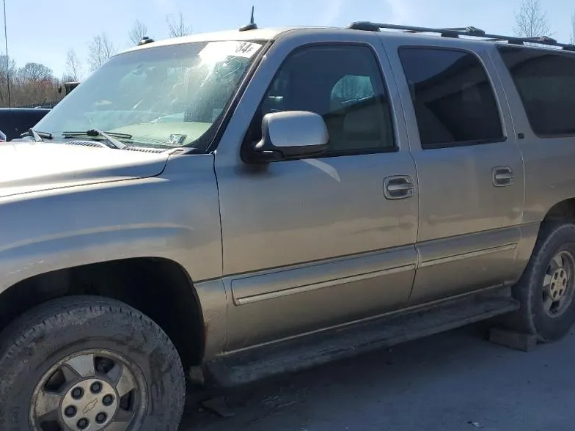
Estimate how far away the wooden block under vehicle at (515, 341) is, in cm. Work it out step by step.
Edge pixels: (488, 334), (537, 345)
Actual size ≈ 35.0 cm
Size in pixels = √((537 - 488)² + (345 - 334)²) = 50 px
Focal length ≈ 730 px
Distance = focal length · actual size / size in pixels = 730 · 35.0 / 50 = 511.0 cm
